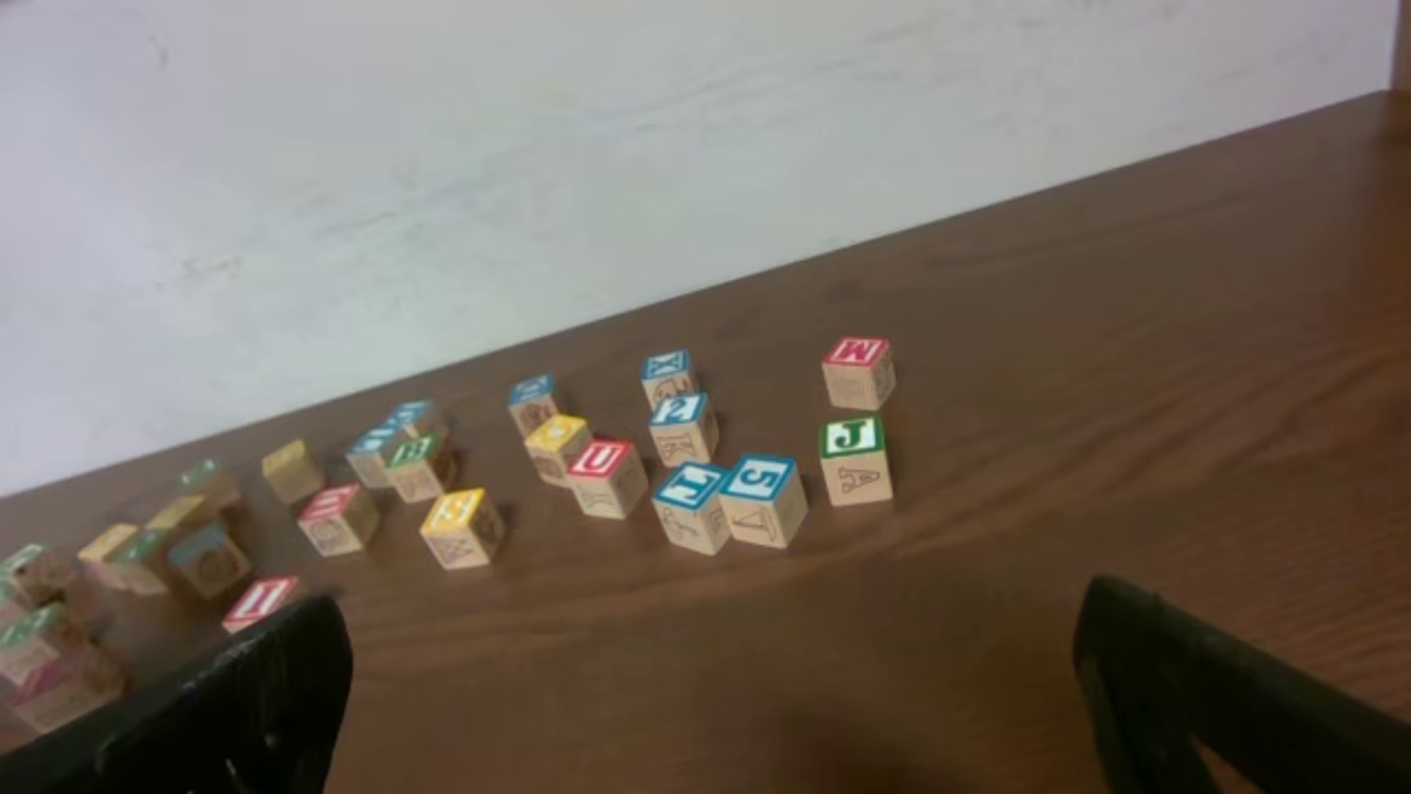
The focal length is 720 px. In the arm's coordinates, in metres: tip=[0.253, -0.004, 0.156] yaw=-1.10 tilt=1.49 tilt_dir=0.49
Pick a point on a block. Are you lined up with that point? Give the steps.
Block: at (860, 376)
Going straight down, the gripper lands: below the picture
Gap right in the picture ≈ 0.052 m
Gap up in the picture ≈ 0.287 m
Picture right, in the arm's axes = (cos(yaw), sin(yaw)) = (cos(-1.10), sin(-1.10)) = (0.454, -0.891)
Picture up, in the arm's axes = (-sin(yaw), cos(yaw)) = (0.891, 0.454)
Move = gap right × picture right + gap up × picture up = 0.052 × (0.454, -0.891) + 0.287 × (0.891, 0.454) = (0.279, 0.084) m
Target = tip + move = (0.253, -0.004) + (0.279, 0.084) = (0.532, 0.080) m
Distance to move = √(0.279² + 0.084²) = 0.291 m
Lined up (within 0.02 m)? 0.291 ≥ 0.02, so no
